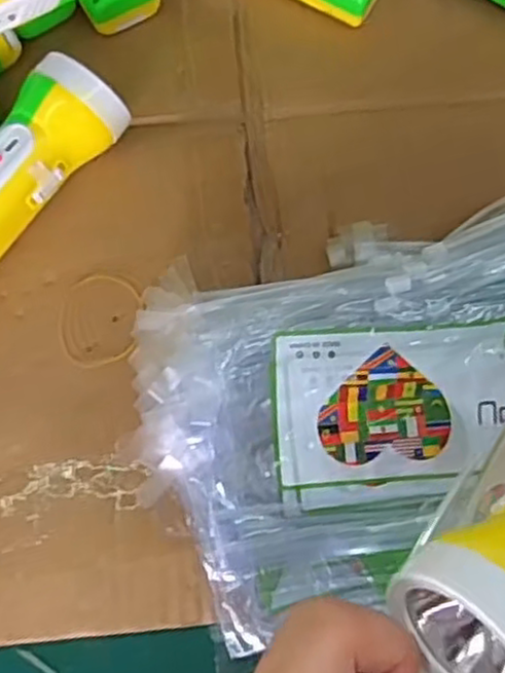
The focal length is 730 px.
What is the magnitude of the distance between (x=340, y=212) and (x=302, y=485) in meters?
0.143

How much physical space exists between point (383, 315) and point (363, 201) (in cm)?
8.1

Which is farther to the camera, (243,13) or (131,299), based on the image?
(243,13)

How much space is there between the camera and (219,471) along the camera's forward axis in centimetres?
34.3

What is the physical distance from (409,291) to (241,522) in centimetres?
13.1

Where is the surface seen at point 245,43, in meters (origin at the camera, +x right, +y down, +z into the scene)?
(-0.004, -0.174, 0.414)

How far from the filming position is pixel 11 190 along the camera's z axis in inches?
13.80

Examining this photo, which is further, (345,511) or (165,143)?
(165,143)

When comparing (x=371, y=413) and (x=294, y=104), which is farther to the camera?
(x=294, y=104)

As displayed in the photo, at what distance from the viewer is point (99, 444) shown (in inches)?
14.45

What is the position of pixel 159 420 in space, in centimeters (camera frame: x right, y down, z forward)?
(-4.1, 3.7, 33.7)

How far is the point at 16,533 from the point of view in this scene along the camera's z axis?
36.0 centimetres

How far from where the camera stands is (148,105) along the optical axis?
0.402m

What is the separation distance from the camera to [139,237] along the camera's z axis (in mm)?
384

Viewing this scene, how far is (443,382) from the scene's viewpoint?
1.129 feet

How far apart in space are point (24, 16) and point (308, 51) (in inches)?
6.22

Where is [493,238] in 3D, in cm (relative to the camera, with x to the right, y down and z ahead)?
(11.5, -4.7, 34.0)

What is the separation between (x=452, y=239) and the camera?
1.147 feet

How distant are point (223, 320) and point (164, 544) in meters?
0.109

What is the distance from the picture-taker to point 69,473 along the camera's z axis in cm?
36.3

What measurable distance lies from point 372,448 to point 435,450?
0.098 ft
